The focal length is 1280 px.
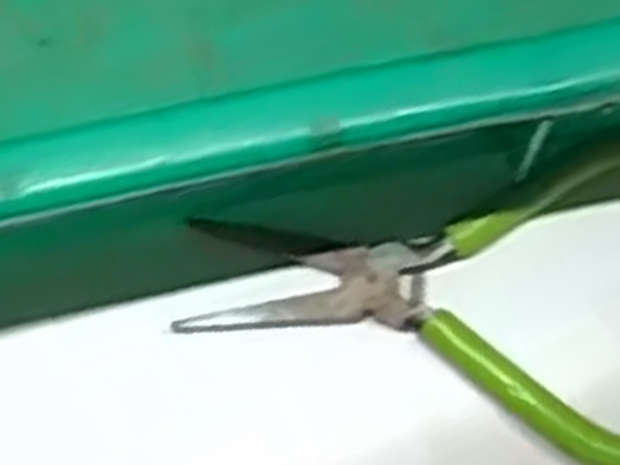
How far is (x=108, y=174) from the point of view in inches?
8.79

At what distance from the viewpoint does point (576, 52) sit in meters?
0.219

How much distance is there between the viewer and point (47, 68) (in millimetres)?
310

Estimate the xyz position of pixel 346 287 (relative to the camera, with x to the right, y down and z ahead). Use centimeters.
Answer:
(0.8, 1.2, 28.9)

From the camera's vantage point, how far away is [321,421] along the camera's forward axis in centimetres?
28.7

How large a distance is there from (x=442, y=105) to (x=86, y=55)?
12.2 cm

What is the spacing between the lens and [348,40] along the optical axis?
0.984 feet

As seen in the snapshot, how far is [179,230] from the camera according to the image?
29.4 centimetres

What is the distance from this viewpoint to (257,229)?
29.3cm

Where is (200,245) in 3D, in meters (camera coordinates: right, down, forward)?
(-0.024, 0.003, 0.294)

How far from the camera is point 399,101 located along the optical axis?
221 millimetres

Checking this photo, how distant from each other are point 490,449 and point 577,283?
0.045 meters

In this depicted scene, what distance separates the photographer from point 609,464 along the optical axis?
27.3 cm

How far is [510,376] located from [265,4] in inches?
4.15

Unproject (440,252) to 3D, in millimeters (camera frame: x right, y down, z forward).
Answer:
(29, 4, 287)
